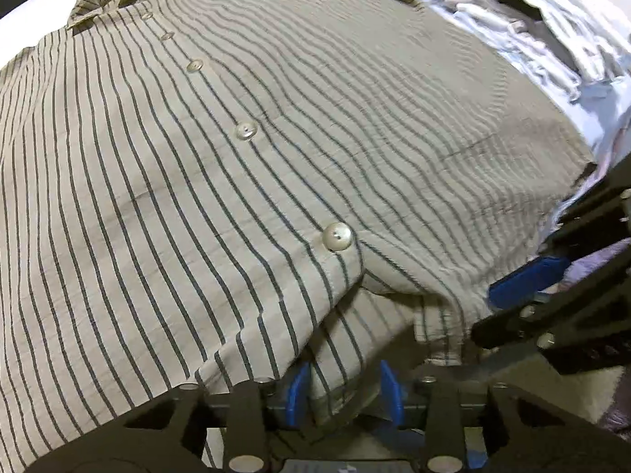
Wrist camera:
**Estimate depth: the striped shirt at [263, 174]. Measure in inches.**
Looks like 8.2 in.

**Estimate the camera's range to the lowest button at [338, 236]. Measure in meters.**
It's 0.198 m away.

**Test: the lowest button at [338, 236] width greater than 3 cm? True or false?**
false

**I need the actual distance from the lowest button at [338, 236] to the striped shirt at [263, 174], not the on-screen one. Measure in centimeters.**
6.7 cm

